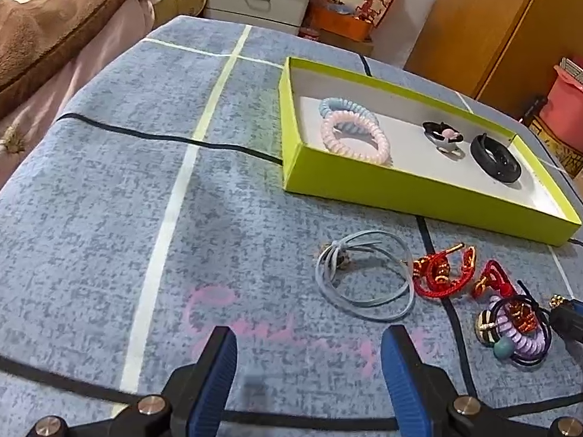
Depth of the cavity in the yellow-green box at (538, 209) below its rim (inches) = 1.2
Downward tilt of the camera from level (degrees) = 43
